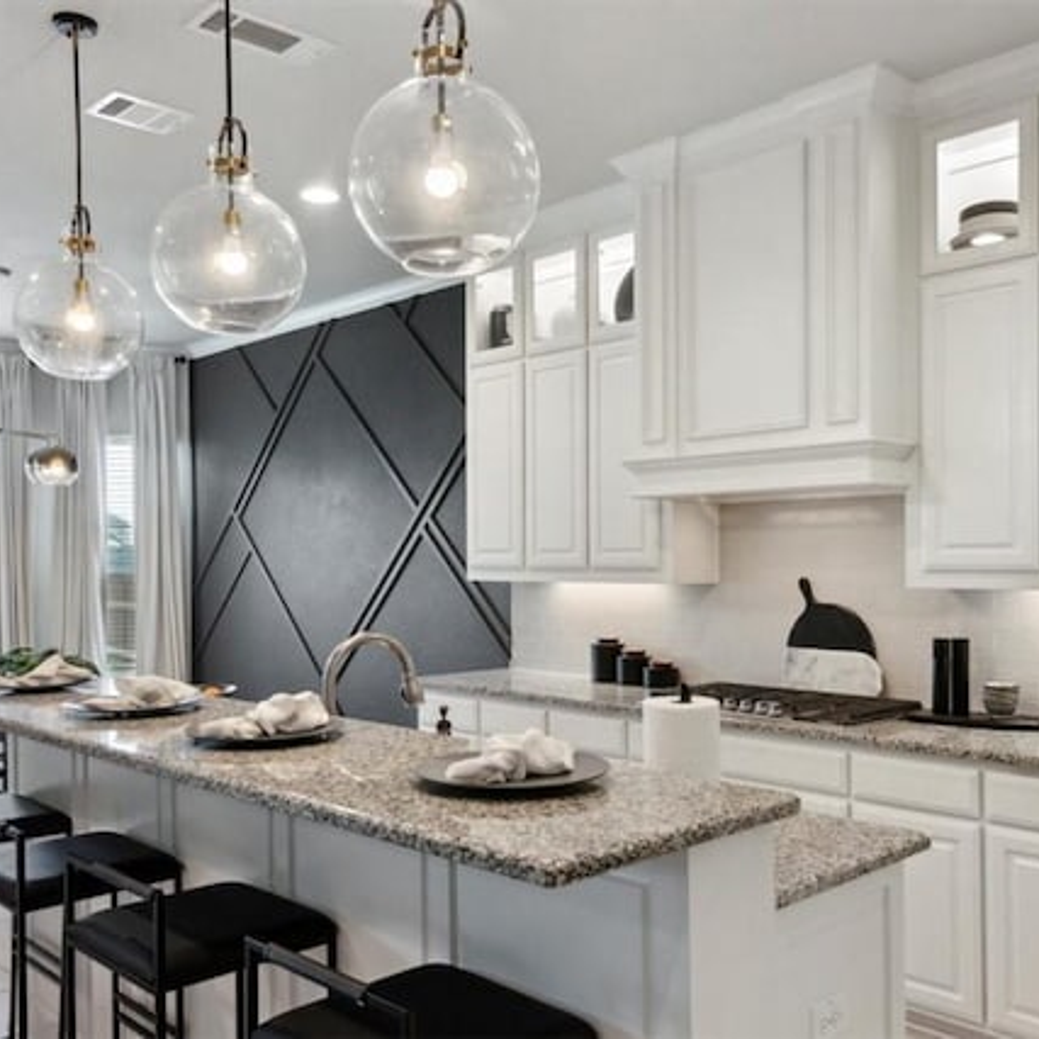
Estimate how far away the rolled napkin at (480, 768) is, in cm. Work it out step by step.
Endpoints: (444, 769), (526, 765)
Actual size ≈ 13.6 cm
Size in pixels = √((526 − 444)² + (769 − 765)²) = 82 px
Focal length ≈ 1090 px
Depth = focal length × actual size ÷ size in pixels = 1090 × 13.6 ÷ 82 = 180.8 cm
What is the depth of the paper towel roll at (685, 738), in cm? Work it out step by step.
Endpoints: (677, 696), (677, 777)
Actual size ≈ 15.2 cm
Size in pixels = 777 − 696 = 81 px
Depth = focal length × actual size ÷ size in pixels = 1090 × 15.2 ÷ 81 = 204.5 cm
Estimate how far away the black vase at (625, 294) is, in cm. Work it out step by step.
Endpoints: (626, 269), (626, 322)
Actual size ≈ 21.7 cm
Size in pixels = 322 − 269 = 53 px
Depth = focal length × actual size ÷ size in pixels = 1090 × 21.7 ÷ 53 = 446.3 cm
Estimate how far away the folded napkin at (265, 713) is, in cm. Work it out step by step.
Endpoints: (194, 728), (334, 718)
Actual size ≈ 30.6 cm
Size in pixels = √((334 − 194)² + (728 − 718)²) = 140 px
Depth = focal length × actual size ÷ size in pixels = 1090 × 30.6 ÷ 140 = 238.2 cm
